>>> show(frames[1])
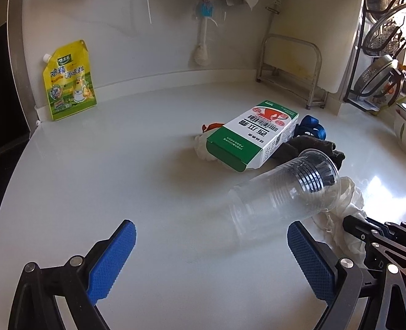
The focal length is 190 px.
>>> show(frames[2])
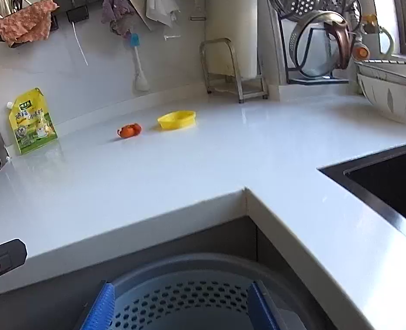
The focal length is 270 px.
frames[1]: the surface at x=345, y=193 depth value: 17 cm
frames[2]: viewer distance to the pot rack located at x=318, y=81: 59 cm
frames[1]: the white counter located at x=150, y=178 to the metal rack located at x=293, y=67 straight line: 45 cm
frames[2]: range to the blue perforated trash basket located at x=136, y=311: 29 cm
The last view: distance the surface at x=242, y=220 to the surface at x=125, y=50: 64 cm
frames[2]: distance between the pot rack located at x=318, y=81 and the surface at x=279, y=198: 45 cm
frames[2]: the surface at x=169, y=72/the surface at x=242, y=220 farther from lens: the surface at x=169, y=72
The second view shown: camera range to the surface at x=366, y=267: 17 cm
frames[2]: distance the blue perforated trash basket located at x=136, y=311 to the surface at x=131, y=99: 64 cm
